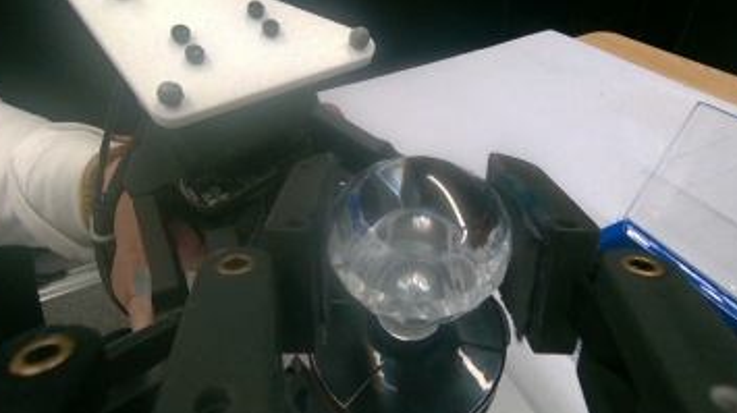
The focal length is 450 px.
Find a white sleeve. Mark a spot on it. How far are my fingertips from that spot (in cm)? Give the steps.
Where the fingertips would meet: pixel (410, 204), depth ≈ 11.2 cm
White sleeve: pixel (13, 156), depth ≈ 22.3 cm
Forward = object depth - fingertip depth = 22.3 - 11.2 = 11.1 cm
Right of the fingertips ≈ -18.9 cm
Down from the fingertips ≈ -1.7 cm
Total distance = √(forward² + right² + down²) = √(11.1² + (-18.9)² + (-1.7)²) = 22.0 cm
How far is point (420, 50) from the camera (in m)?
1.281
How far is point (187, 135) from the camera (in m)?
0.137
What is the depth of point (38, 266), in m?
1.194
